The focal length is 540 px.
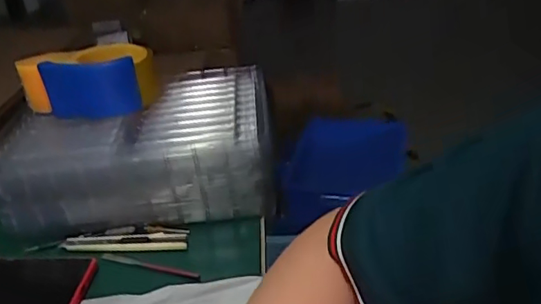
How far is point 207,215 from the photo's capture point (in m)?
0.548

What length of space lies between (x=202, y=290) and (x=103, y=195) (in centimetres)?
14.5

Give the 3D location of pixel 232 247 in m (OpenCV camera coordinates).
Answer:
(-0.037, 0.095, 0.535)

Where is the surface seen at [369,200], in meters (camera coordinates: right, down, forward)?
(0.065, 0.032, 0.354)

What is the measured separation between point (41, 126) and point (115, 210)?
124 mm

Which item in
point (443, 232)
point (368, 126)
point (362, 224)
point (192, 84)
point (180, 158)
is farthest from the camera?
point (368, 126)

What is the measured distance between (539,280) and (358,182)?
114.4 cm

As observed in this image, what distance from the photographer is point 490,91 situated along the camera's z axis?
1.072 meters

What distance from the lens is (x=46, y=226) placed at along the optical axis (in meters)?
0.544

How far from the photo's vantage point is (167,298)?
0.456 metres

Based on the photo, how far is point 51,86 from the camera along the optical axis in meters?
0.559

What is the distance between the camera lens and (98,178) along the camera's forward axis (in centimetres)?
51.3

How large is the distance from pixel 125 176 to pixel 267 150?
137mm

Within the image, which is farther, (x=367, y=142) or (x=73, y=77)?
(x=367, y=142)

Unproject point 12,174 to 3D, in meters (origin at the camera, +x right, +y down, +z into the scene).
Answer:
(-0.242, 0.021, 0.504)

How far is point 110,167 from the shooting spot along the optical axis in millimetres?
509

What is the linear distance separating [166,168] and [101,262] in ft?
0.360

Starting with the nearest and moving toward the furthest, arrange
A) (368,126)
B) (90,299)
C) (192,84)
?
(90,299) < (192,84) < (368,126)

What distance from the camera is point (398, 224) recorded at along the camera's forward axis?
1.051ft

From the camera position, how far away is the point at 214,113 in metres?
0.567

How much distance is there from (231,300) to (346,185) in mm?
891

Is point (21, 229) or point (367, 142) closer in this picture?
point (21, 229)

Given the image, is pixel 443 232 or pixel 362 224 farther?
pixel 362 224
